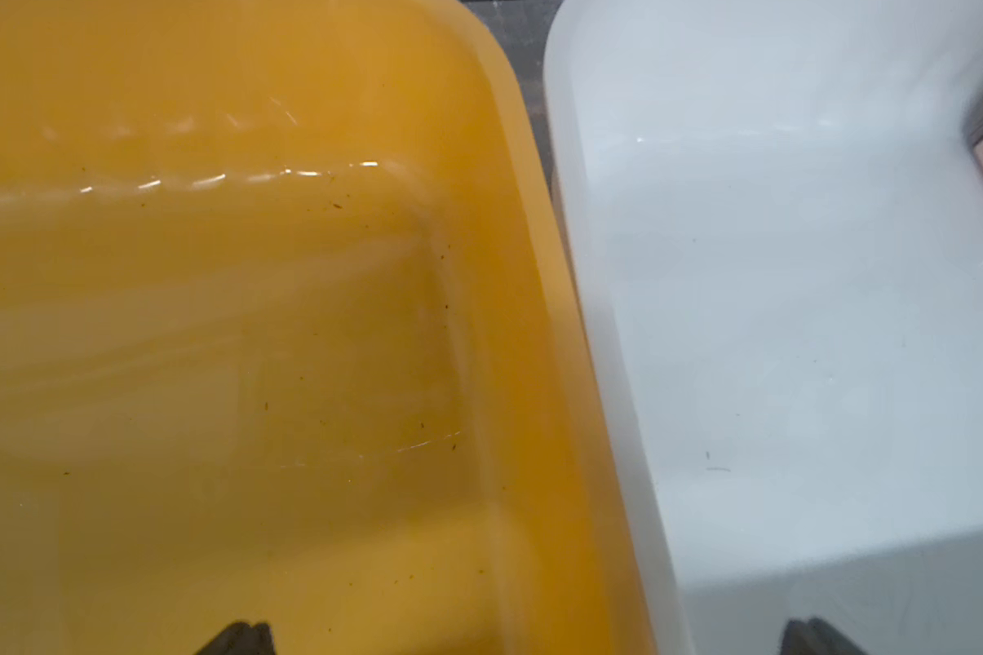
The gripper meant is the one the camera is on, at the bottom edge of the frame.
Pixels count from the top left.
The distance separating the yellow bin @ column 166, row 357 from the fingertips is 15.4 centimeters.
